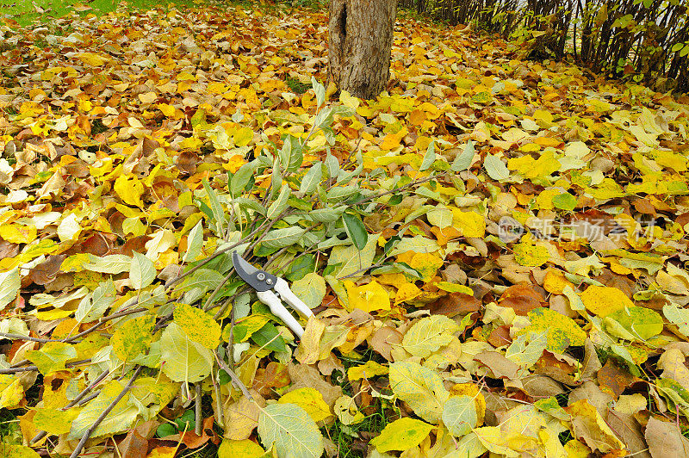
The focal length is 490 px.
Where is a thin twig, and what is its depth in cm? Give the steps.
Pixel: (74, 402)
Edge pixels: (29, 443), (108, 369)
Size in pixels = √((108 - 29)² + (443 - 369)²) = 108 px
Real size ≈ 15.0 cm
Distance from the camera = focal length · real size / size in pixels = 490 · 15.0 / 108 = 68.1 cm
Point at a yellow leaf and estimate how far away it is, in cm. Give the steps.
Pixel: (555, 330)
Edge pixels: (528, 316), (584, 343)
Size in pixels = √((584 - 528)² + (343 - 316)²) = 62 px
Real size ≈ 10.3 cm
Distance from the camera = focal length · real size / size in pixels = 490 · 10.3 / 62 = 81.4 cm
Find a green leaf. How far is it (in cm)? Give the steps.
Pixel: (112, 417)
Edge pixels: (67, 437), (131, 395)
Size in pixels = √((131 - 67)² + (437 - 395)²) = 77 px
Real size ≈ 10.7 cm
Distance from the camera = focal length · real size / size in pixels = 490 · 10.7 / 77 = 68.1 cm
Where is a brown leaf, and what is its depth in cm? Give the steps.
Pixel: (313, 382)
Edge pixels: (288, 367), (338, 397)
Size in pixels = √((338 - 288)² + (397 - 367)²) = 58 px
Real size ≈ 9.2 cm
Distance from the camera = focal length · real size / size in pixels = 490 · 9.2 / 58 = 77.7 cm
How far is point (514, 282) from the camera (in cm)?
92.8
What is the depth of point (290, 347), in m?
0.816
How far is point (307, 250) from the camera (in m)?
0.951
